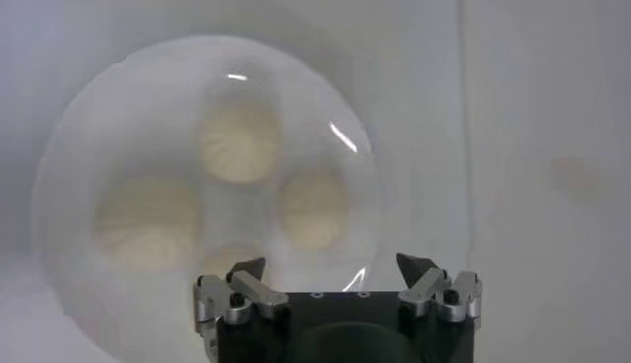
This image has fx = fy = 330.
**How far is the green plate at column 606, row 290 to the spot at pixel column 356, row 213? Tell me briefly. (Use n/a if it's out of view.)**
n/a

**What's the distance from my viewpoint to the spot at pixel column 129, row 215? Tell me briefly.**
From the lens, the spot at pixel column 129, row 215 is about 11.0 inches away.

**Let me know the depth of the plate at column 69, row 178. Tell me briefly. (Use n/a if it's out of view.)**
In this image, the depth of the plate at column 69, row 178 is roughly 10.0 inches.

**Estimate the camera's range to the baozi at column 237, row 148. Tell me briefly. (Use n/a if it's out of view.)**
The baozi at column 237, row 148 lies at roughly 12.7 inches from the camera.

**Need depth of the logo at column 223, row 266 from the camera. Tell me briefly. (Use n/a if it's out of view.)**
n/a

